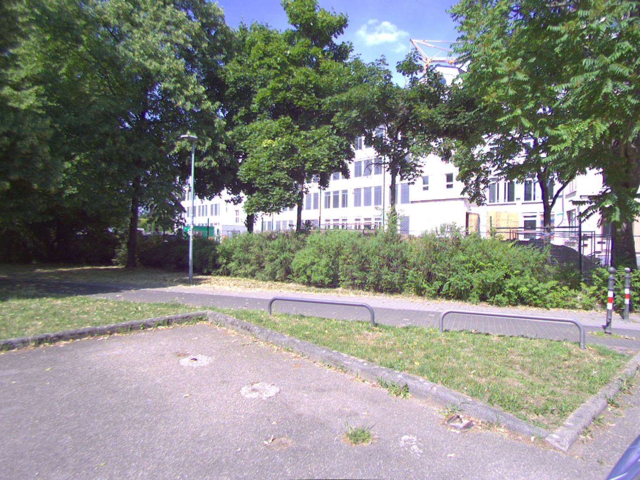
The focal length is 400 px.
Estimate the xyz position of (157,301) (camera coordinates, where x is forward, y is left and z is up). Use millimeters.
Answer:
(9011, 3619, -1307)

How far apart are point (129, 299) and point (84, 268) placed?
9.21 m

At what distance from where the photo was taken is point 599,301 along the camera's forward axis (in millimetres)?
8970

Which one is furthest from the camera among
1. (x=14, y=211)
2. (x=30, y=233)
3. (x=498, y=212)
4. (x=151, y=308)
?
(x=498, y=212)

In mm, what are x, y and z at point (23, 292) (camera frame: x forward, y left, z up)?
(10111, 7287, -1245)

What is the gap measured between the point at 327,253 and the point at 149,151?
24.7 ft

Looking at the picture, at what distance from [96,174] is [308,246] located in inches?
287

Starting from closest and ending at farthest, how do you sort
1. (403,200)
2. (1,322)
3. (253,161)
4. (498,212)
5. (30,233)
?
(1,322)
(253,161)
(30,233)
(498,212)
(403,200)

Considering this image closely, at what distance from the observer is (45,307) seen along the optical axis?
8.00 metres

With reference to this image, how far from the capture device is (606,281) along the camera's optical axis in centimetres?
895

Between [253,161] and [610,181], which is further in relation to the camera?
[253,161]

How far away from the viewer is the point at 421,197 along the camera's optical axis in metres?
45.1

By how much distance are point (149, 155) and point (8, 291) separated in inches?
231

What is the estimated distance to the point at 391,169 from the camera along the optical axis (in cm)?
1209

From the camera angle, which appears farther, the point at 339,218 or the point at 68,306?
the point at 339,218

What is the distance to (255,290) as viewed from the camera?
36.5 feet

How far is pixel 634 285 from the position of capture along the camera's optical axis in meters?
8.55

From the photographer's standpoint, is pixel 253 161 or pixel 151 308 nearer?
pixel 151 308

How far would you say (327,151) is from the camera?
1250 cm

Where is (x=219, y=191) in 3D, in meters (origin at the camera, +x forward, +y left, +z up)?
(17.69, 4.40, 2.08)

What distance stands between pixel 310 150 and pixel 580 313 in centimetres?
856

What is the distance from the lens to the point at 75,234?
21601mm

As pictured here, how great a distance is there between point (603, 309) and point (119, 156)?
14580 millimetres
